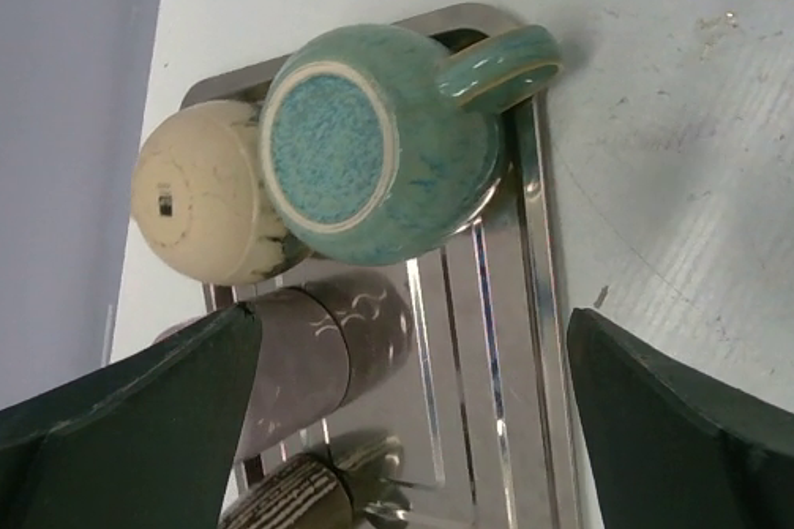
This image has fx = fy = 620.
**Question:** On which side of the striped cup at pixel <284, 526> does the gripper appear in the picture, right or left?
**Answer:** Right

**Question:** i need to know: does the teal mug at pixel <379, 147> go farther from the camera or closer to the camera when it's moved to the striped cup at pixel <284, 526>?
**Answer:** Farther

**Question:** Would you say the brown cup at pixel <324, 337> or the cream mug at pixel <205, 195> is farther from the gripper's fingertips?
**Answer:** The brown cup

**Question:** i'm wondering: would 3.1 inches forward take the fingertips past the metal tray at pixel <545, 384>?
**Answer:** Yep

**Question:** To get to the metal tray at pixel <545, 384>, must the teal mug at pixel <379, 147> move right or left in the picture?
**Answer:** Right

**Question:** Starting at the cream mug at pixel <205, 195> in the picture, would you move down or up to reach the striped cup at pixel <284, 526>?
**Answer:** Down

